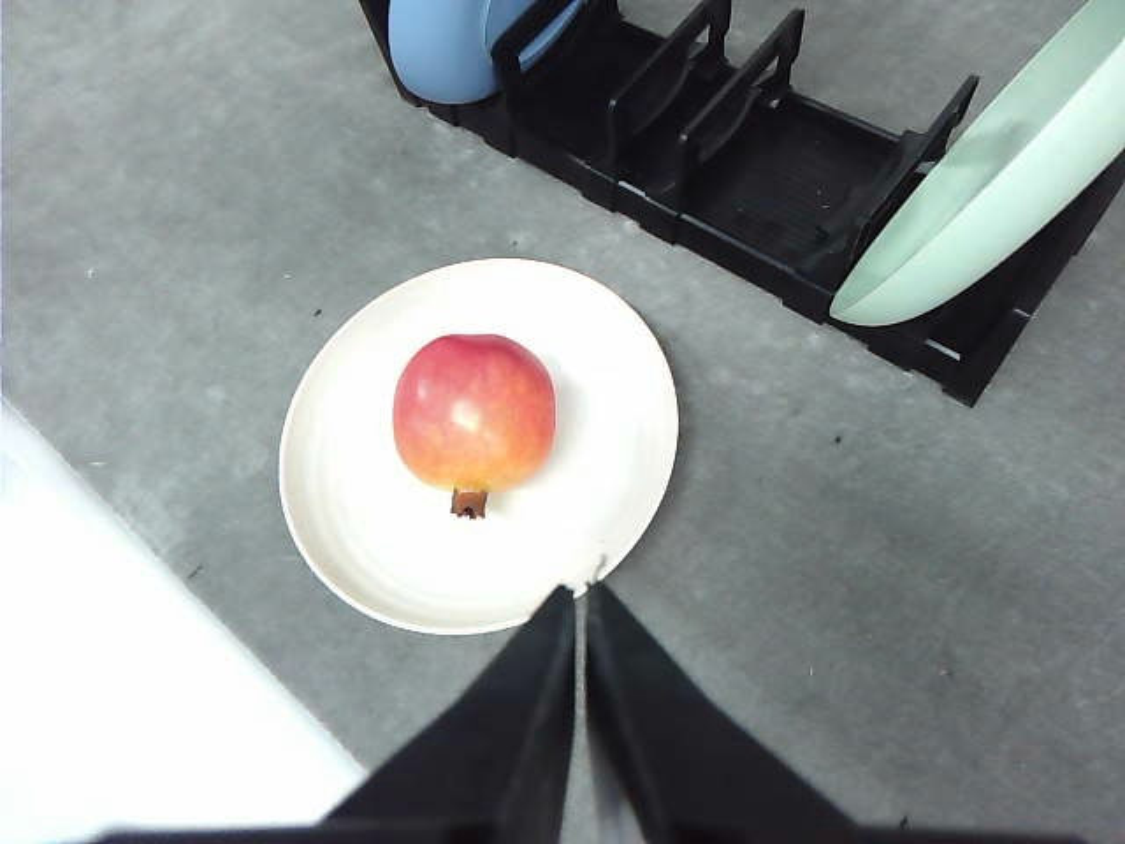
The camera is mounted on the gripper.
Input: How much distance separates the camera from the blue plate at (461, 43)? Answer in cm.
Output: The blue plate at (461, 43) sits 41.2 cm from the camera.
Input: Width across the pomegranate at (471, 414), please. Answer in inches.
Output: The span of the pomegranate at (471, 414) from edge to edge is 3.1 in.
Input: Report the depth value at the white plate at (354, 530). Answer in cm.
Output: In camera coordinates, the white plate at (354, 530) has a depth of 39.9 cm.
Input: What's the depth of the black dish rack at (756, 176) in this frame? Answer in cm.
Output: From where the picture was taken, the black dish rack at (756, 176) is about 45.7 cm away.
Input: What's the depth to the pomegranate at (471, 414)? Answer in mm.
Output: The distance between the lens and the pomegranate at (471, 414) is 361 mm.
